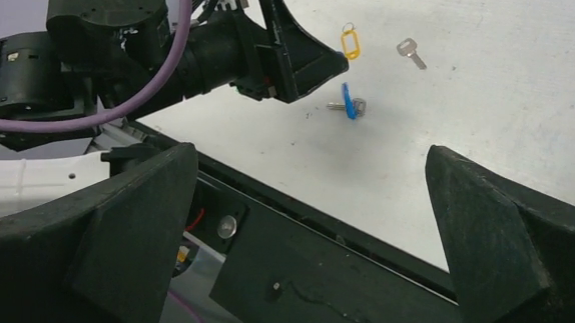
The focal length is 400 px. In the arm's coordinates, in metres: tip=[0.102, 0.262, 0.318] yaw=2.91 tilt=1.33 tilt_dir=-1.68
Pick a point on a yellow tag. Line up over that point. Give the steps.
Yellow tag: pixel (350, 45)
Spot straight below the gripper: (454, 238)
Gap right in the image ≈ -0.106 m
Gap up in the image ≈ 0.267 m
Image right, in the arm's axes = (cos(yaw), sin(yaw)) = (cos(2.91), sin(2.91)) = (-0.973, 0.230)
Image up, in the arm's axes = (-sin(yaw), cos(yaw)) = (-0.230, -0.973)
Move = gap right * image right + gap up * image up = -0.106 * (-0.973, 0.230) + 0.267 * (-0.230, -0.973) = (0.042, -0.284) m
Goal = tip + move = (0.102, 0.262) + (0.042, -0.284) = (0.144, -0.022) m
Length of the move = sqrt(0.042^2 + (-0.284)^2) = 0.287 m
Lined up already (within 0.02 m)? 0.287 >= 0.02, so no
